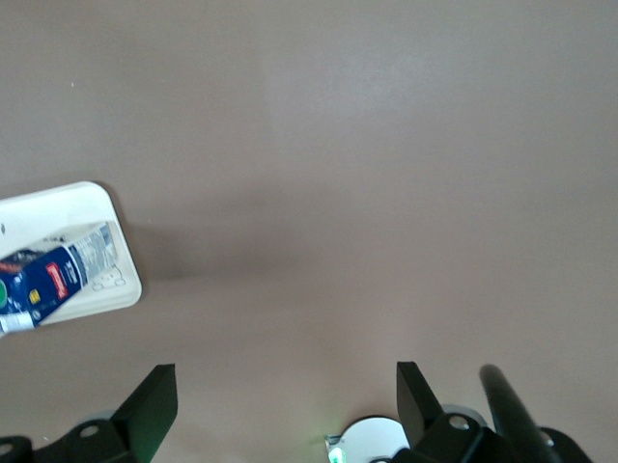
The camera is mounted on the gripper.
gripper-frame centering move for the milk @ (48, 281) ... 0.318 m to the left, then 0.036 m down.
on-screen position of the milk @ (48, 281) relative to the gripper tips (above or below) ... Above.
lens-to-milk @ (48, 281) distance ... 0.467 m.
